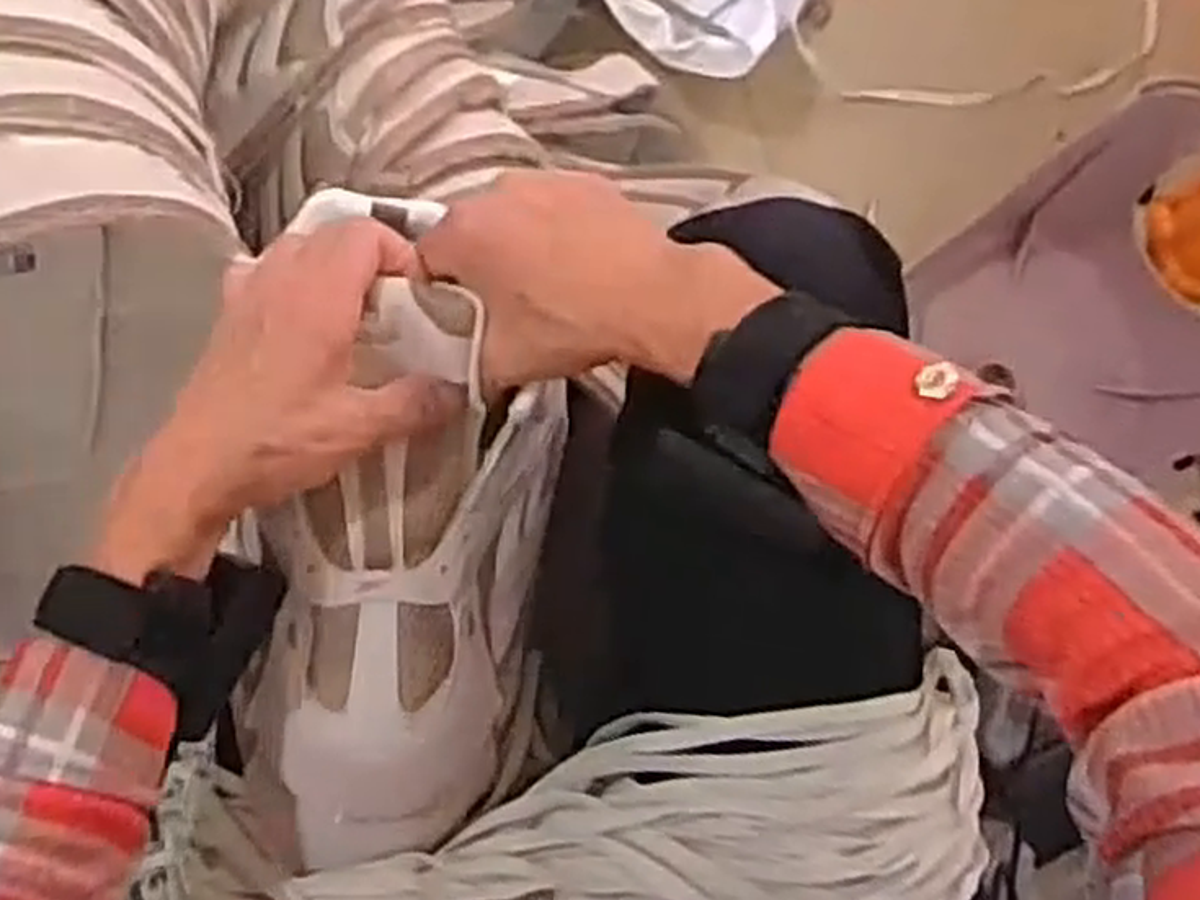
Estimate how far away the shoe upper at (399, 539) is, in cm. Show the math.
Endpoints: (438, 288), (340, 870)
Real size ≈ 23.5 cm
Size in the image = √((438 − 340)² + (870 − 288)²) = 590 px
Focal length ≈ 1250 px
Distance from the camera = focal length × real size ÷ size in the image = 1250 × 23.5 ÷ 590 = 49.8 cm
